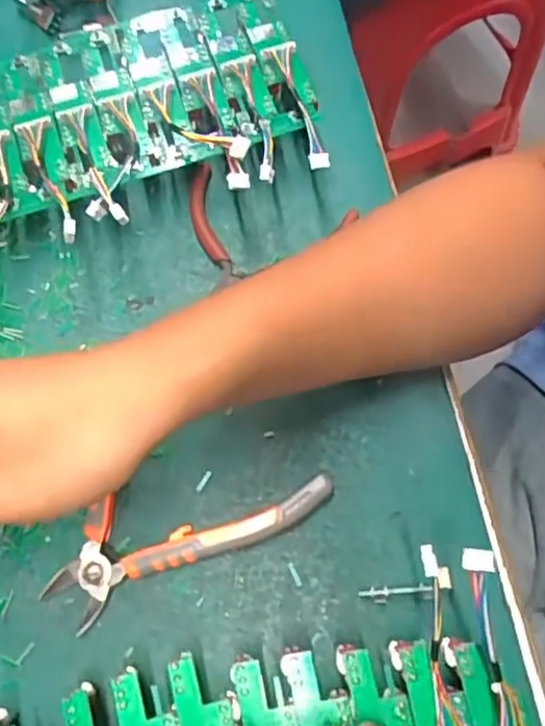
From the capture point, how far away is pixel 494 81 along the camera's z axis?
1213mm

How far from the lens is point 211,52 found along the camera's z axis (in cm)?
37.7

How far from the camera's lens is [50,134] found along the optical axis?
0.365 metres

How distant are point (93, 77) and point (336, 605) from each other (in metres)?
0.329

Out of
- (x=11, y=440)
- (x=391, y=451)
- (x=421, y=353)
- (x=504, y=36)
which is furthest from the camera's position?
(x=504, y=36)

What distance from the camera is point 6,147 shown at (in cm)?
35.6

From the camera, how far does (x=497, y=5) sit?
811 millimetres

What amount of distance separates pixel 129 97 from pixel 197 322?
17.6cm

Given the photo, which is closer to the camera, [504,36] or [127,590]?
[127,590]

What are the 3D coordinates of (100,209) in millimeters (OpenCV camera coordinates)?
(-95, -85, 343)

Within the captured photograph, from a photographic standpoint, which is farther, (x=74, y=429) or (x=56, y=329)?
(x=56, y=329)

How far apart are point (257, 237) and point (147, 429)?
0.618 feet

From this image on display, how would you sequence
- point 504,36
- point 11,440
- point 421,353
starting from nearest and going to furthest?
point 11,440
point 421,353
point 504,36

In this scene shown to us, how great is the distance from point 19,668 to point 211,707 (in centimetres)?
10.7

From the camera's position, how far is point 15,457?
0.226 m

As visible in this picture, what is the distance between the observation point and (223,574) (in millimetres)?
350

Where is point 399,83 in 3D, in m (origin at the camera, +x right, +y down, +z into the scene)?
(0.184, -0.405, 0.913)

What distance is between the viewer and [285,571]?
351mm

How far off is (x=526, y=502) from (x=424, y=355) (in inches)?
7.13

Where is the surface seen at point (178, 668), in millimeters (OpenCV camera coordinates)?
(-44, 139, 308)

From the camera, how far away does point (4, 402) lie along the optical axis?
22.9 cm

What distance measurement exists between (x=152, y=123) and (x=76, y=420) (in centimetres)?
21.4
